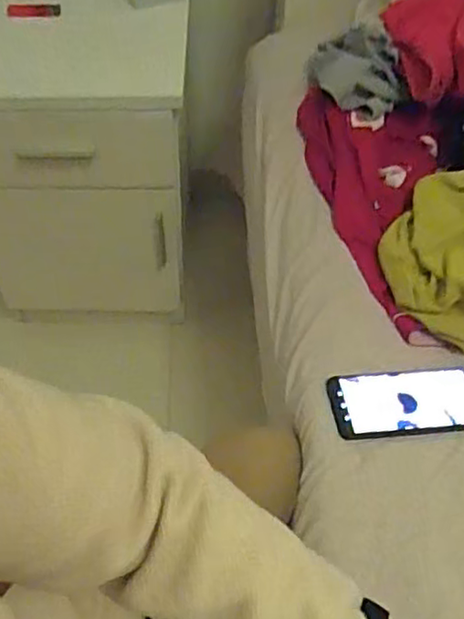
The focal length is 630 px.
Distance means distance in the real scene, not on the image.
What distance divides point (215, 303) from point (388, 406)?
0.678 metres

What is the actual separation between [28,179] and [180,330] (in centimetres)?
45.6

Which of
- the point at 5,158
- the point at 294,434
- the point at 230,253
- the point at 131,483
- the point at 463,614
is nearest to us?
the point at 131,483

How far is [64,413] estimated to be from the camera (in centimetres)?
28.8

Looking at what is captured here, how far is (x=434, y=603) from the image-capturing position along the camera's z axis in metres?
0.575

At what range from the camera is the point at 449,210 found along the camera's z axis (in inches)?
31.65

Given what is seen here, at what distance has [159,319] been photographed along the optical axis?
133.1 centimetres

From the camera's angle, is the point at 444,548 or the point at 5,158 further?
the point at 5,158

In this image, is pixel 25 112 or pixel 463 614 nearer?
pixel 463 614

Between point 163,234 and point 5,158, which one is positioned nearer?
point 5,158

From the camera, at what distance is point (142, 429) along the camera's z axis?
322 millimetres

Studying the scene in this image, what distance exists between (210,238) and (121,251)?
8.17 inches

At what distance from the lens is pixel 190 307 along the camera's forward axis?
134.5cm

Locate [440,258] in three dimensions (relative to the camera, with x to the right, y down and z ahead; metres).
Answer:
(0.236, -0.053, 0.768)

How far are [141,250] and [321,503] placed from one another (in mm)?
686

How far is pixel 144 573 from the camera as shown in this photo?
0.313 metres

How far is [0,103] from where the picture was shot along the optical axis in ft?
3.003

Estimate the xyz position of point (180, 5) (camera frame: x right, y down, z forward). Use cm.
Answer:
(-8.1, -44.4, 101.5)

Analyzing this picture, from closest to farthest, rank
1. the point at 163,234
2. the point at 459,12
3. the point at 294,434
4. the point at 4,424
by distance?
the point at 4,424
the point at 294,434
the point at 459,12
the point at 163,234

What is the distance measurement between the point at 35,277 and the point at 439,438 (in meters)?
0.865

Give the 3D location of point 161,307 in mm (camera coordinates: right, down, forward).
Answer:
(-147, -1, 1309)

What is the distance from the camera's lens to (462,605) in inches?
22.82

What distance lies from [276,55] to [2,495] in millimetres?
989
